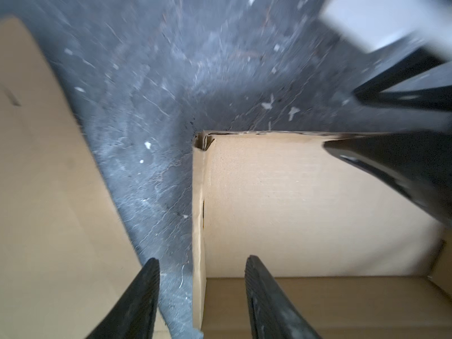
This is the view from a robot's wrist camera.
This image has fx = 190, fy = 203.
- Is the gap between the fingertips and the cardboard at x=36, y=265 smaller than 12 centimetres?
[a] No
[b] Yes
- a
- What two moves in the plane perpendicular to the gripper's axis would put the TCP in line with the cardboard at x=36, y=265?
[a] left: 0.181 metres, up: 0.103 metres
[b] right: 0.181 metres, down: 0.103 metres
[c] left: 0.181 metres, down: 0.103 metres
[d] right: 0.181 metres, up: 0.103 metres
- c
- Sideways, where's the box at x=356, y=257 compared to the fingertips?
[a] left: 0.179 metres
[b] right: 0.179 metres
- b
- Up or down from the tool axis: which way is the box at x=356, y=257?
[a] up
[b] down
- b
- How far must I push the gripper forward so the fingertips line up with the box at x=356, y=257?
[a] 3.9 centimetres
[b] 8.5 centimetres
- b
